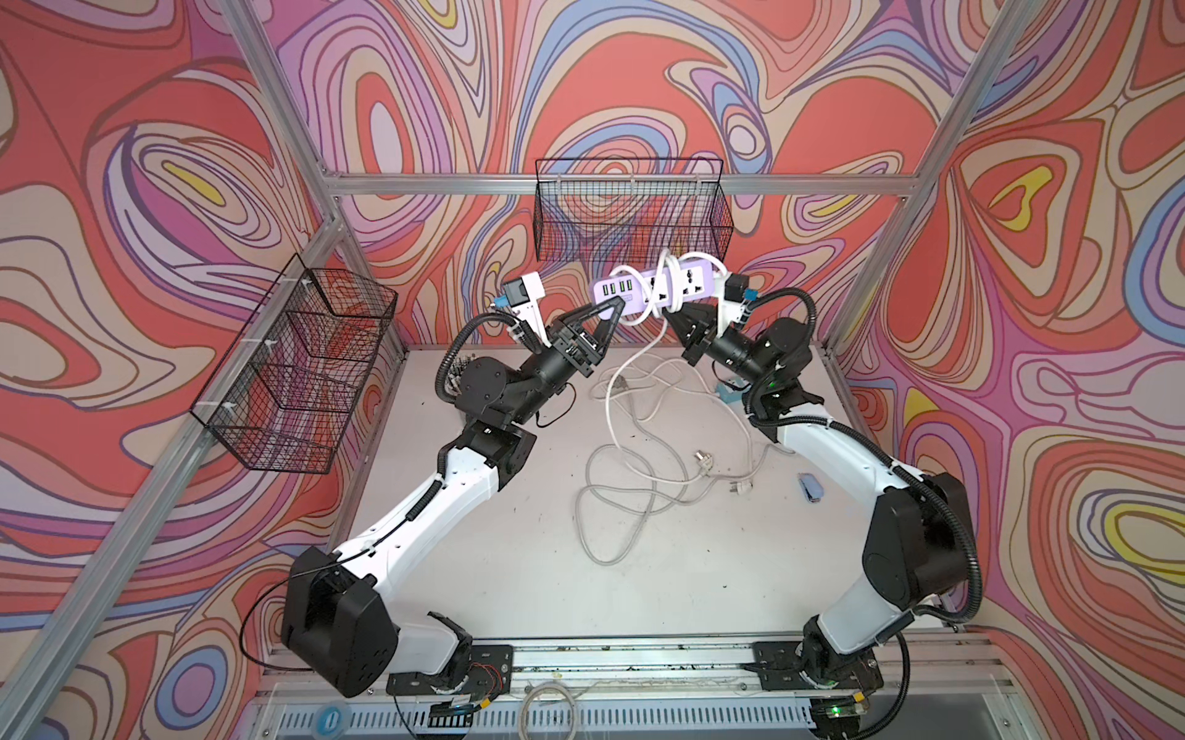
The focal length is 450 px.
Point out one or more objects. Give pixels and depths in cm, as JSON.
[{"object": "black power strip", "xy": [647, 456], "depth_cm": 101.2}, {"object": "small blue plug cover", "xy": [810, 487], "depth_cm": 93.4}]
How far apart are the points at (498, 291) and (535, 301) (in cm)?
63.0
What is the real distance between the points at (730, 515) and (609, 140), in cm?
78.5
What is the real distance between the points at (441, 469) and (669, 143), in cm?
75.5
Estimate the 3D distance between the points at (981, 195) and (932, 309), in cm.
20.7
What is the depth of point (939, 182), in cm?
88.8
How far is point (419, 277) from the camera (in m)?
1.095
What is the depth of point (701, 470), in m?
0.978
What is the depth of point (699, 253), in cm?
58.4
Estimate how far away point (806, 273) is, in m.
1.101
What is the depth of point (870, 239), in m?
1.030
